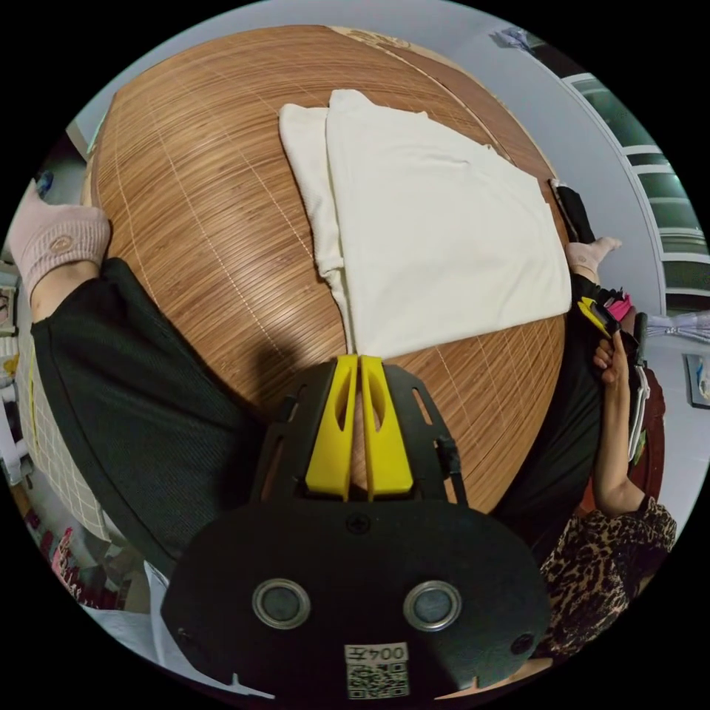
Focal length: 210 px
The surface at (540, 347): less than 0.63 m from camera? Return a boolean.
true
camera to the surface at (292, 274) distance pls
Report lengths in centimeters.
Somewhere near 15.8 cm.
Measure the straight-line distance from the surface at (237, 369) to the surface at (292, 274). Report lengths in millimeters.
approx 88 mm
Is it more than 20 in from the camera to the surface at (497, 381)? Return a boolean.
false
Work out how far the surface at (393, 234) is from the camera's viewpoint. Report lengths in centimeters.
The camera is 16.8 cm from the surface at (393, 234).
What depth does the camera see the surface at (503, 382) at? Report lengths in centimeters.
26.5 cm.
